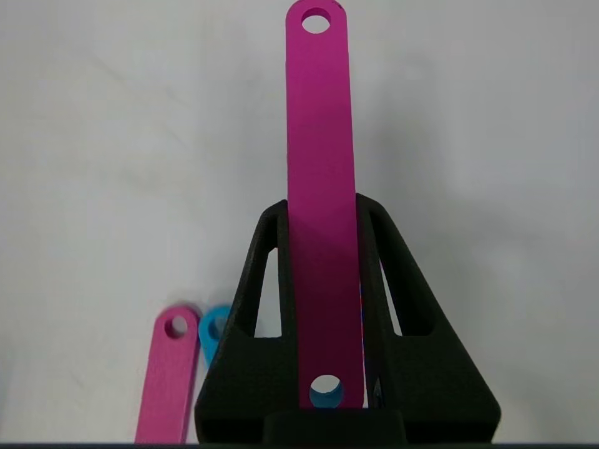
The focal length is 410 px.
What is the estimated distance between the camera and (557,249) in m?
0.173

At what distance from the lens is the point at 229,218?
175 mm

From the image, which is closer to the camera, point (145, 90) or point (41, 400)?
point (41, 400)

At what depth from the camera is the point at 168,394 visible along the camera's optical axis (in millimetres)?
154

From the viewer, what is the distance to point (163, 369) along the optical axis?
0.156 m

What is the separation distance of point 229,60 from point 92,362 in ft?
0.478

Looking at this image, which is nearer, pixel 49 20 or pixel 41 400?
pixel 41 400

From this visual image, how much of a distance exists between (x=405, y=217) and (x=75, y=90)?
0.533 feet

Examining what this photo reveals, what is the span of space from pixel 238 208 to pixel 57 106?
9.9cm

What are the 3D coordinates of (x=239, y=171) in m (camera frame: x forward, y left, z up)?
(0.179, 0.027, 0.024)

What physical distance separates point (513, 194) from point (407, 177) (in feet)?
0.151

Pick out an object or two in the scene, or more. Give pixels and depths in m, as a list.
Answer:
- pink strip [320, 156]: 0.125 m

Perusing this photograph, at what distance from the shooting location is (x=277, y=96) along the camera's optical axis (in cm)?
18.7

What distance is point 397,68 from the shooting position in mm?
190

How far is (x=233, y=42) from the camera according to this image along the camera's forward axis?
0.192 metres

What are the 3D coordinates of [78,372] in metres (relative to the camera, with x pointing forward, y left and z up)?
(0.161, 0.090, -0.060)

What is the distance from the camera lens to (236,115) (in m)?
0.185

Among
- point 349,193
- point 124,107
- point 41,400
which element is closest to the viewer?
point 349,193
